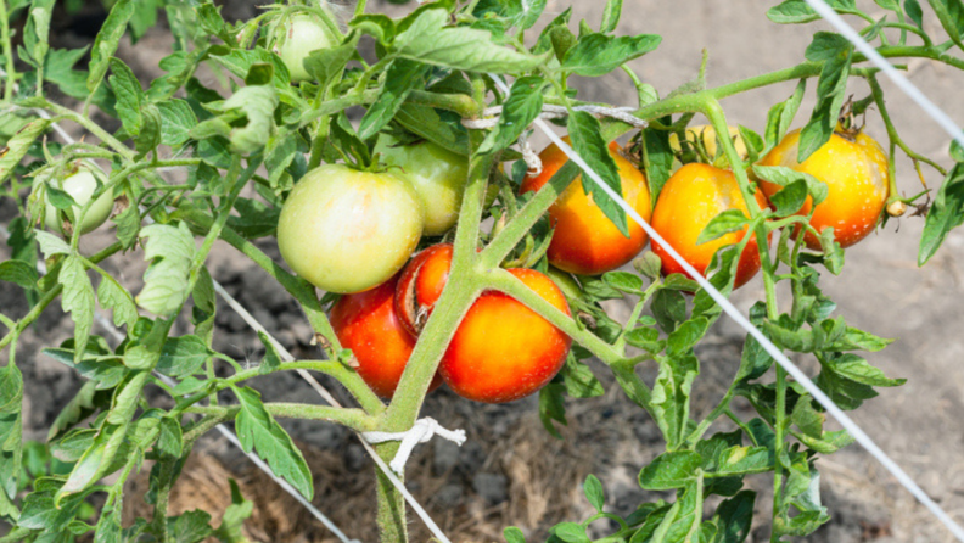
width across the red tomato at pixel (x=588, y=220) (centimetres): 5.7
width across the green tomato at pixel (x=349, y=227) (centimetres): 6.8
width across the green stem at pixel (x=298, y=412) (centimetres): 0.6
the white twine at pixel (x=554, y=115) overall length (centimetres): 8.5
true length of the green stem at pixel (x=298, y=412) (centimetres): 9.5
